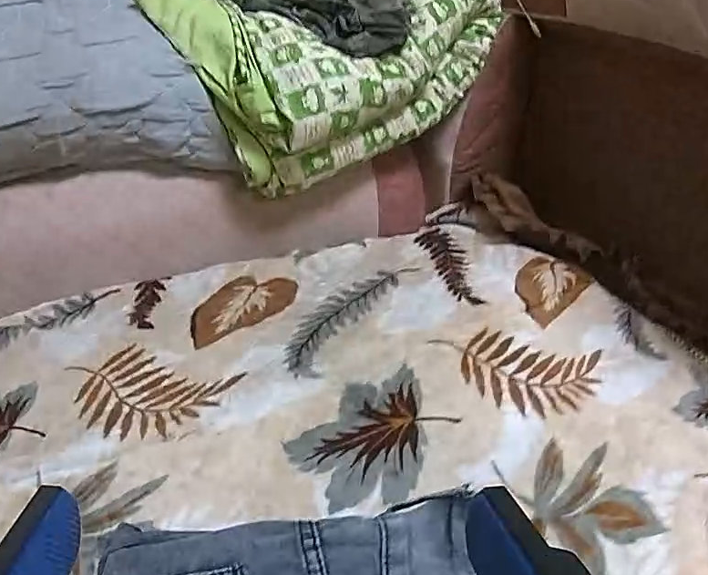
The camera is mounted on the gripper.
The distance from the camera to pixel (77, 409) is 19.0 inches.
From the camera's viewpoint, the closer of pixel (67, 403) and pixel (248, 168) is pixel (67, 403).
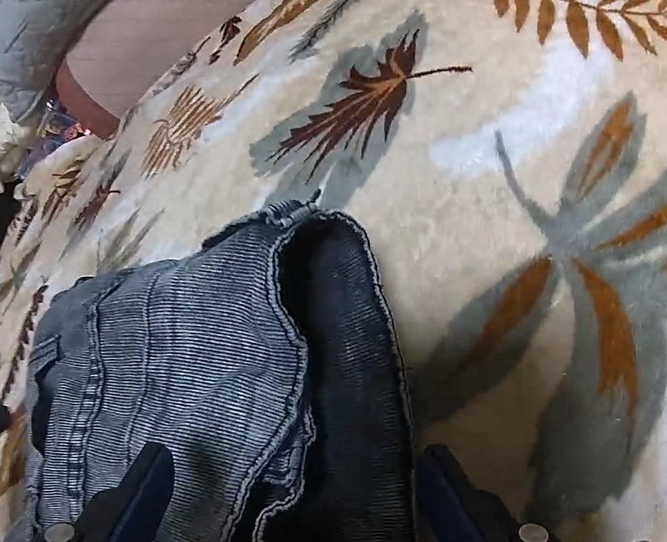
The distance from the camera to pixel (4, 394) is 15.7 inches.
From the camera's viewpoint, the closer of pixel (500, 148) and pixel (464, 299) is pixel (464, 299).
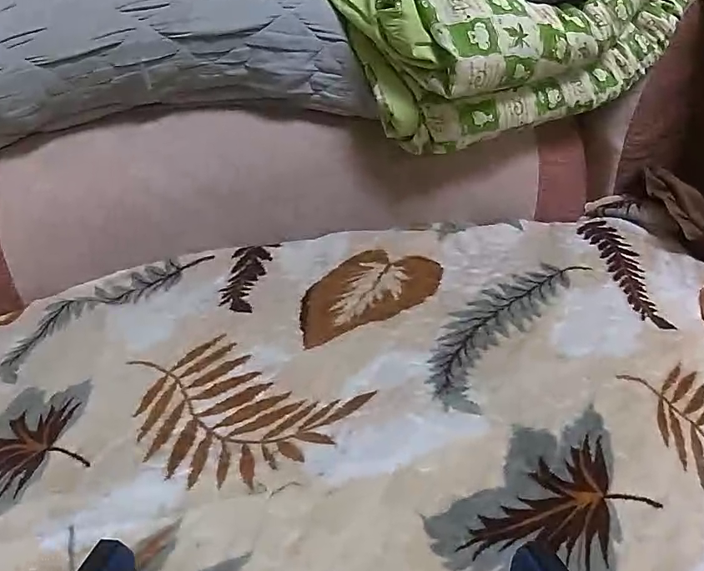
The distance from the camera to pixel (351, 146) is 20.9 inches.
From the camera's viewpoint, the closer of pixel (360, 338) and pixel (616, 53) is pixel (360, 338).
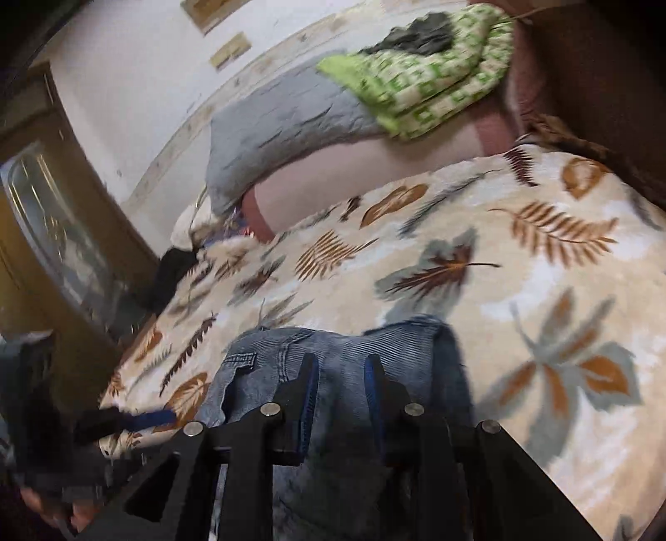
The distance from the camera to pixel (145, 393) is 16.4 inches.
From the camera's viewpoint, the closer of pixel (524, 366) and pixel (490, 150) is pixel (524, 366).
